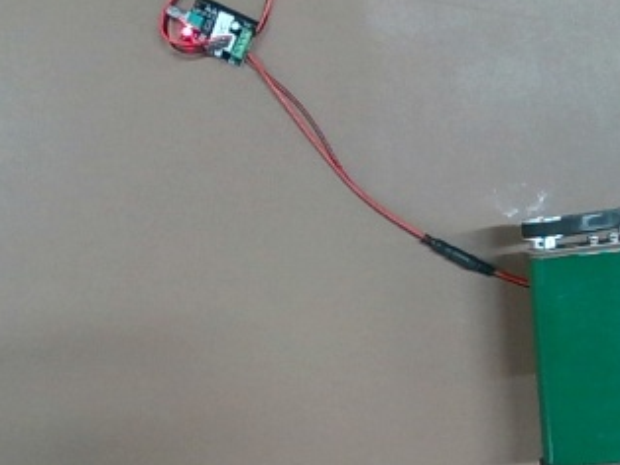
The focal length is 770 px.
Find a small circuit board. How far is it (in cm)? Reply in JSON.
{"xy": [221, 26], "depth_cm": 55.4}
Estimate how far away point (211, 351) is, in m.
0.599
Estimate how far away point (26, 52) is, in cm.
56.9
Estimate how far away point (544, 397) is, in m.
0.530
